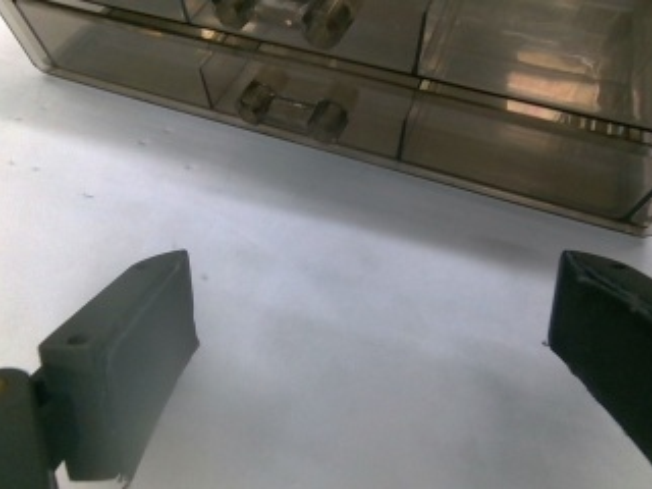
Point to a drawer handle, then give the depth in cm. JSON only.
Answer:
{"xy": [294, 109], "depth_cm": 14.0}

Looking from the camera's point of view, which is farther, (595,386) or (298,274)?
(298,274)

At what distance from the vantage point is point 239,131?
0.161 m

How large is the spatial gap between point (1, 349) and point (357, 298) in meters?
0.100

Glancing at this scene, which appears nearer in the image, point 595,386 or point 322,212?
point 595,386

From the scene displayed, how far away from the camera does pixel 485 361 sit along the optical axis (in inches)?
4.58

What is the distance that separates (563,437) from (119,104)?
18.1 centimetres

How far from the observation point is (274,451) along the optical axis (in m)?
0.107

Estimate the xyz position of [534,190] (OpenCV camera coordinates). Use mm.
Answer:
(66, -17, 138)

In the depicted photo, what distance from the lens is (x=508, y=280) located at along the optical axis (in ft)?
0.419

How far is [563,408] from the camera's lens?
0.360 feet

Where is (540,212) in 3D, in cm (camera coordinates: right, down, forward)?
(6.8, -1.0, 14.0)

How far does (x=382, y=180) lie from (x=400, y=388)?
68mm

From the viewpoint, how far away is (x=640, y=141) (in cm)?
11.1

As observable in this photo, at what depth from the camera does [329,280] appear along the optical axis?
0.130m

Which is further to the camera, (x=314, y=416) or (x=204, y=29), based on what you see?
(x=204, y=29)

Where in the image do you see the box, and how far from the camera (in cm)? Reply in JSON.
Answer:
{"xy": [469, 92], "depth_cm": 11.8}

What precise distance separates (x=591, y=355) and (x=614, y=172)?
0.064 metres

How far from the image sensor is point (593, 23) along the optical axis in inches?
3.69
